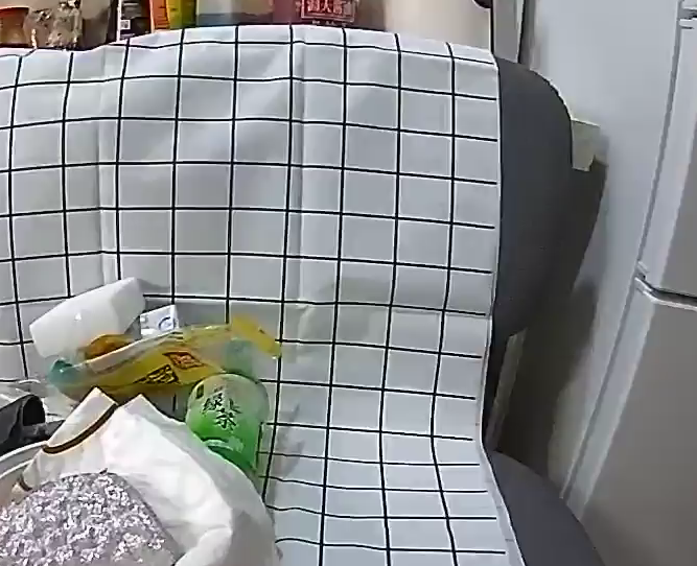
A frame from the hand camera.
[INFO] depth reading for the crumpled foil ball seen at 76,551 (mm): 284
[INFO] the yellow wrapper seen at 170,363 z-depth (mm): 474
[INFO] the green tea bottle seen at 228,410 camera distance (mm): 453
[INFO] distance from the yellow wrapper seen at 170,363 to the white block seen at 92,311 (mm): 73
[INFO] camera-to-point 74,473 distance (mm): 349
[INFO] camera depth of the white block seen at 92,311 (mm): 442
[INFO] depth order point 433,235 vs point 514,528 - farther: point 433,235
